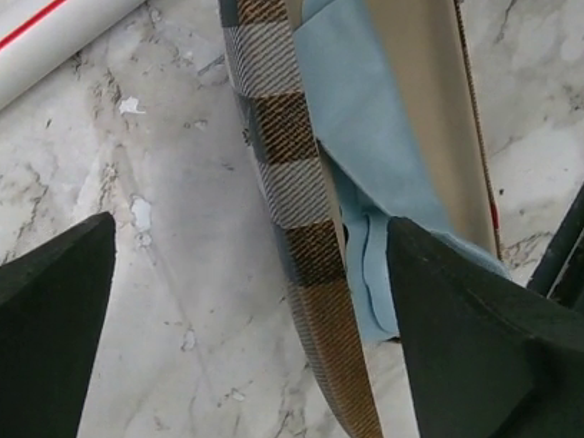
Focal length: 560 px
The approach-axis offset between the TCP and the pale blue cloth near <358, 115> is 2 inches.
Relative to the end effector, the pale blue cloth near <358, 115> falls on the right.
